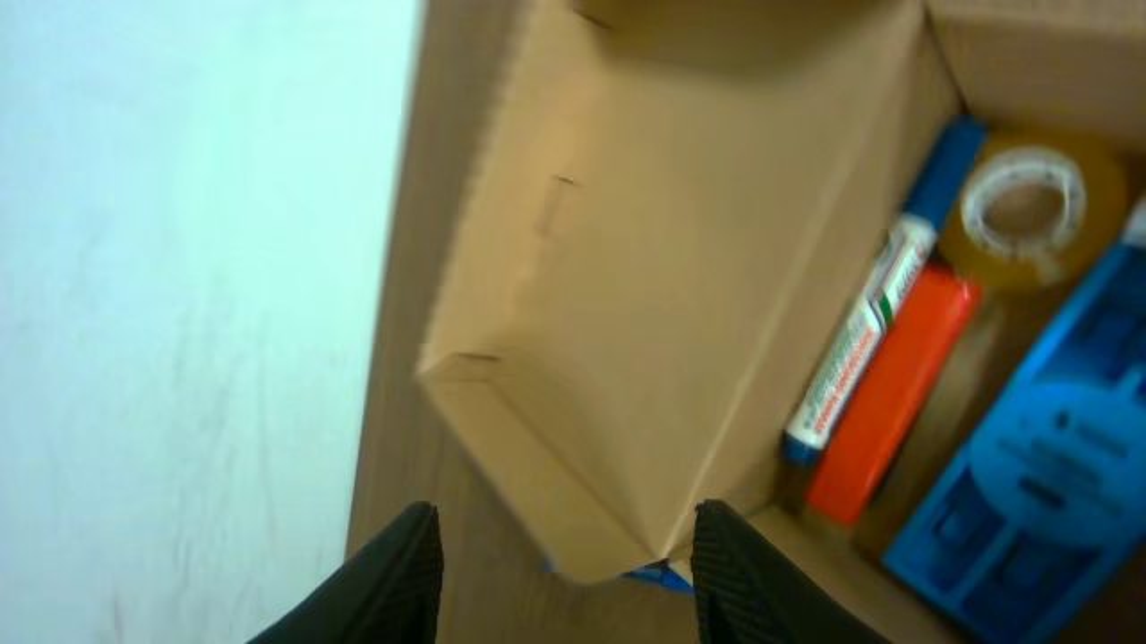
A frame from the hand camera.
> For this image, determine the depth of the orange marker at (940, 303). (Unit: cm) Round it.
21
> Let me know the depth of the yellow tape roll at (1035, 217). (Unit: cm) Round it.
21
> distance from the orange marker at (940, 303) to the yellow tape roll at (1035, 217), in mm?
48
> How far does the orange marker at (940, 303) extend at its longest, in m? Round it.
0.10
